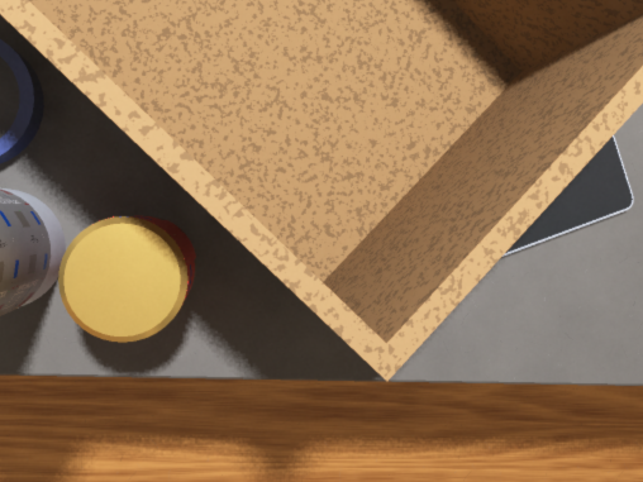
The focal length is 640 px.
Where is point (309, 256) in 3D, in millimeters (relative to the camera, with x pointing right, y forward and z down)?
(-9, 493, 12)

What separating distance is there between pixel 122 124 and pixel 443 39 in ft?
1.047

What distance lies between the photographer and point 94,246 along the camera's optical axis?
0.367 metres

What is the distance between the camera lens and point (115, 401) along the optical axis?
1.097 metres

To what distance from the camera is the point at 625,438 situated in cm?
123.4

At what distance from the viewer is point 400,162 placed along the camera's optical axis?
1.642 ft

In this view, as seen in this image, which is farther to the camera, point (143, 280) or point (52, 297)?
point (52, 297)

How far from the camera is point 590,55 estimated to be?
0.380 metres

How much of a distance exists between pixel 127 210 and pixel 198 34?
0.142 m

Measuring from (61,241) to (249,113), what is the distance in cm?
16.7

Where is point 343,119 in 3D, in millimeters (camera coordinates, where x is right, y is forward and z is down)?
(17, 493, -94)

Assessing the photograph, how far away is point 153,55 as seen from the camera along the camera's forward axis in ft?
1.543

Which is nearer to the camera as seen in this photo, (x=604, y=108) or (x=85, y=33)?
(x=604, y=108)

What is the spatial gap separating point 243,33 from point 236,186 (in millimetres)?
116

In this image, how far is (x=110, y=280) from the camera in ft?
1.212

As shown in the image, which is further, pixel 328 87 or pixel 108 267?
pixel 328 87

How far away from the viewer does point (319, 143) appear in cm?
49.1
